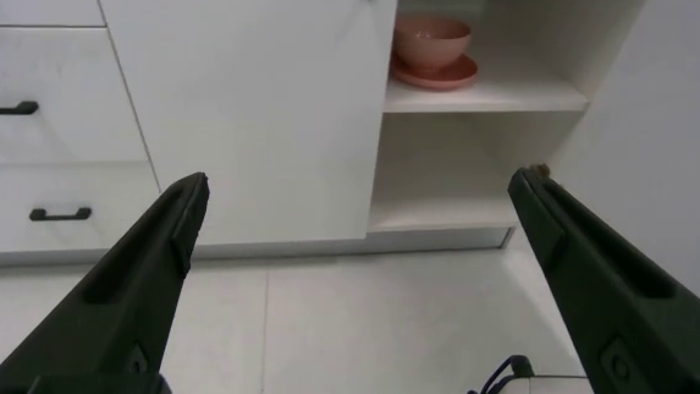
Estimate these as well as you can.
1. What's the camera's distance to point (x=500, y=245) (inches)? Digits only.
38.4
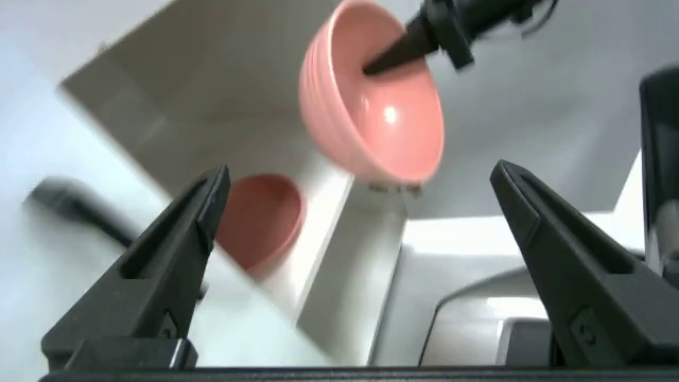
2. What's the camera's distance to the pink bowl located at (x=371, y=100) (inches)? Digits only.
14.3
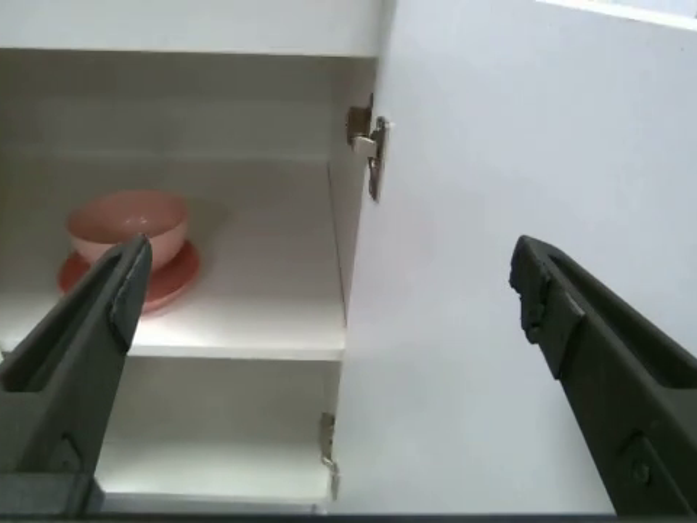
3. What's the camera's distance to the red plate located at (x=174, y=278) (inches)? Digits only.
20.8
